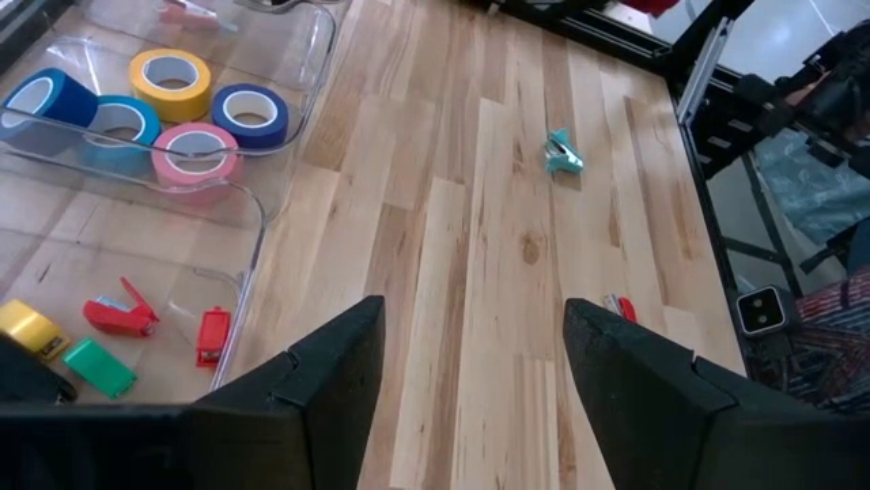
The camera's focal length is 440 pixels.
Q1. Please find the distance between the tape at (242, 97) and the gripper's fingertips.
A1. 36 centimeters

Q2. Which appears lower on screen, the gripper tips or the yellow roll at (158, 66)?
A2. the gripper tips

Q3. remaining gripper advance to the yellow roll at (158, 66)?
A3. 31 centimeters

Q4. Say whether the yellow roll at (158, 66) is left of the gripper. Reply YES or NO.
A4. YES

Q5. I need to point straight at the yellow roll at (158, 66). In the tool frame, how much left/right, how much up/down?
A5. 25 centimeters left and 7 centimeters up

